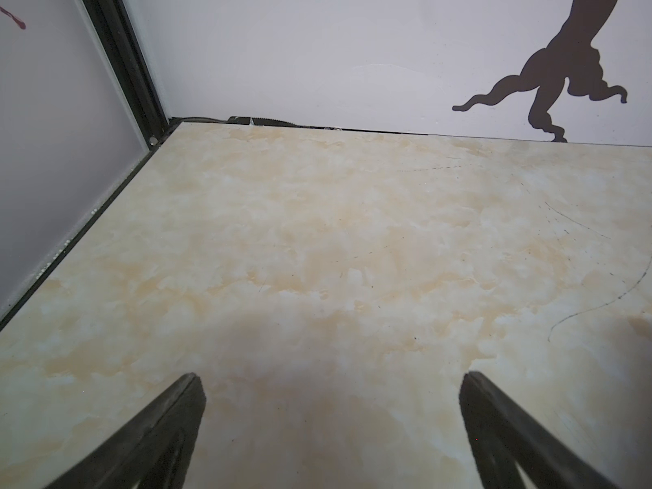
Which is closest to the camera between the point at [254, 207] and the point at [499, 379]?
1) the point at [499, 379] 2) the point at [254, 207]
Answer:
1) the point at [499, 379]
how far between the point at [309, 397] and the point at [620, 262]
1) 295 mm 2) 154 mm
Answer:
1) 295 mm
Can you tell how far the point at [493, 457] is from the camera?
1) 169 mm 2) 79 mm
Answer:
2) 79 mm
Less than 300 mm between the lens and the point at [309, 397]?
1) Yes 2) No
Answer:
1) Yes
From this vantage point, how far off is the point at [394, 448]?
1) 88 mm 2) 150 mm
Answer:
2) 150 mm
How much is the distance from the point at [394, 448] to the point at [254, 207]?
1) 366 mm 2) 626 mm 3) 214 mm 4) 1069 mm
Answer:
3) 214 mm
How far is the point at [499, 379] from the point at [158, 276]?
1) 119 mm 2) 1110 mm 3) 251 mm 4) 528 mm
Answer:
3) 251 mm
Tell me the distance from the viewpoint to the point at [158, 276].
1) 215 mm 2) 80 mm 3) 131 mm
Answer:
1) 215 mm
